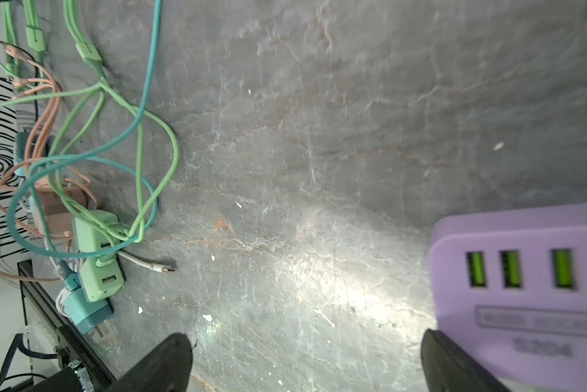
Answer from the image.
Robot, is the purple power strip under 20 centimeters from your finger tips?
Yes

